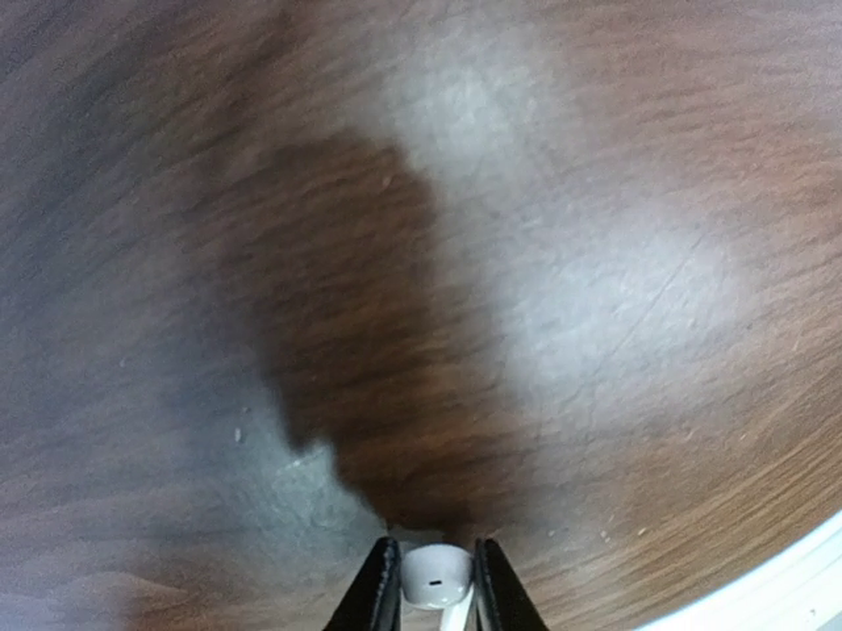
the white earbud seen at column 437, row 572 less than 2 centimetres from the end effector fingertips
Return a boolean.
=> True
